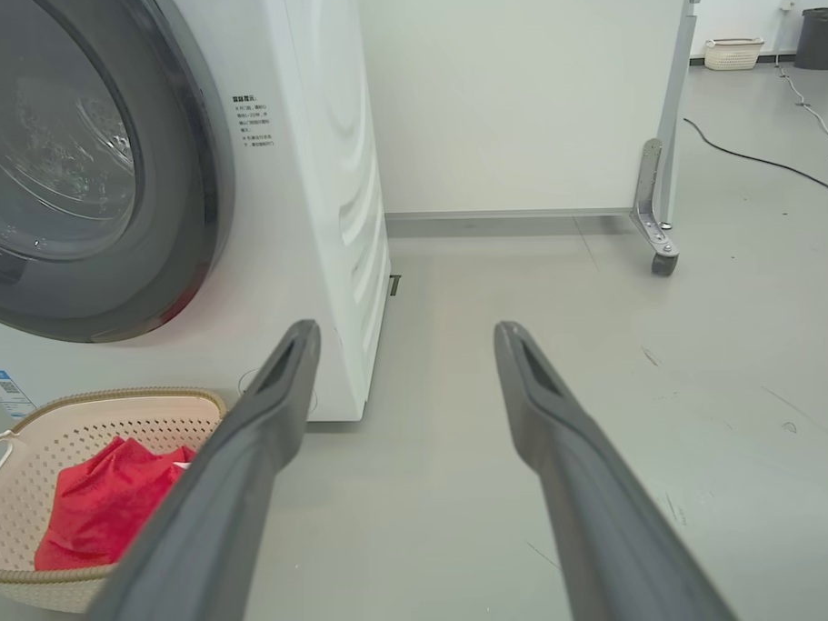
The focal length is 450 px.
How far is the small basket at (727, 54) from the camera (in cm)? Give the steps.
Physical size: about 29.6 cm
Opposite edges: (704, 55), (759, 54)
Apparent size = sqrt((759 - 704)^2 + (55 - 54)^2) = 55 px
Distance = focal length * physical size / apparent size = 450 * 29.6 / 55 = 242.2 cm
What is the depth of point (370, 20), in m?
0.808
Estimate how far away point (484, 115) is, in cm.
88.8
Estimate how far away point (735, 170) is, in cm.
126.2
